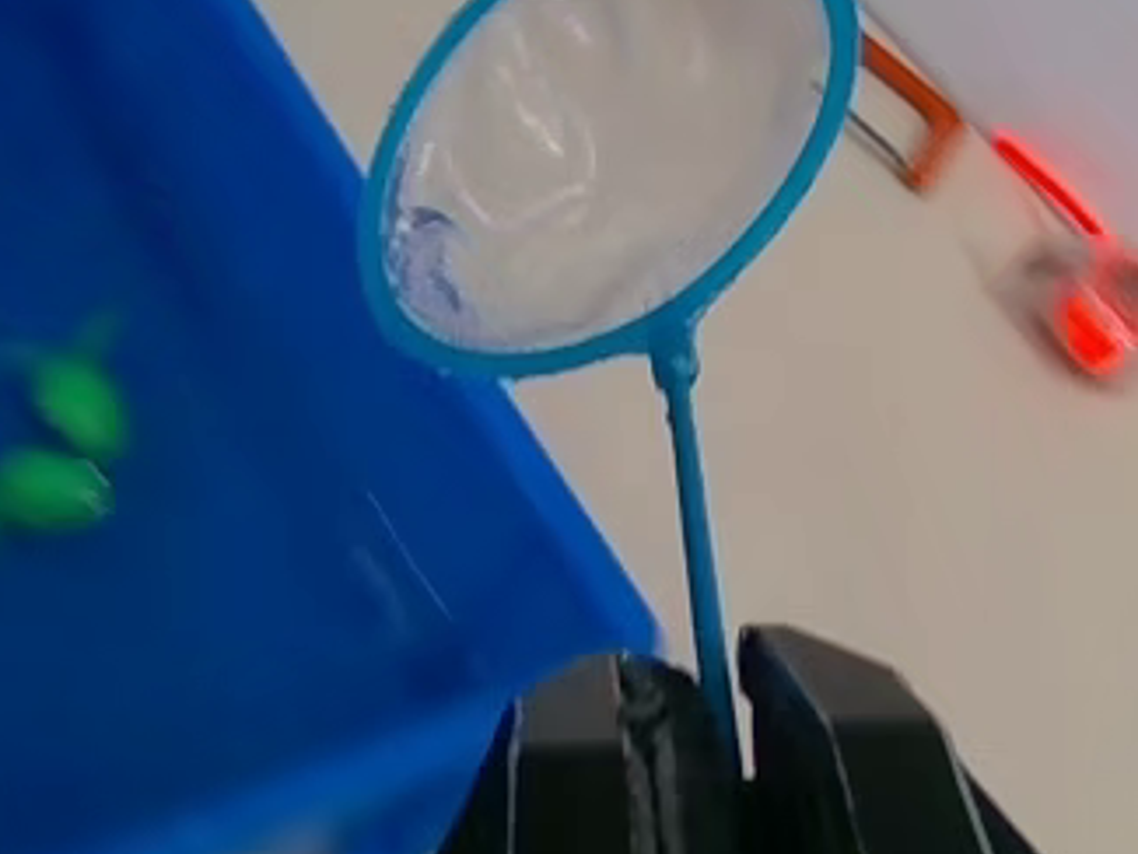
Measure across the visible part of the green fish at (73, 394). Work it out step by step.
True size ≈ 1.9 cm
Edges: (33, 400), (116, 388)
Apparent size = √((116 − 33)² + (400 − 388)²) = 84 px
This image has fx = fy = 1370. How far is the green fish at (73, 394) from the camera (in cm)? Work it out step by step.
Distance = focal length × true size / apparent size = 1370 × 1.9 / 84 = 31.0 cm
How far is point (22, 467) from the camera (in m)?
0.30
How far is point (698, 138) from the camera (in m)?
0.18
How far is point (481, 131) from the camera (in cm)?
19.0
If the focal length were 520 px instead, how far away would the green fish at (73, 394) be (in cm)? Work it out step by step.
Distance = focal length × true size / apparent size = 520 × 1.9 / 84 = 11.8 cm
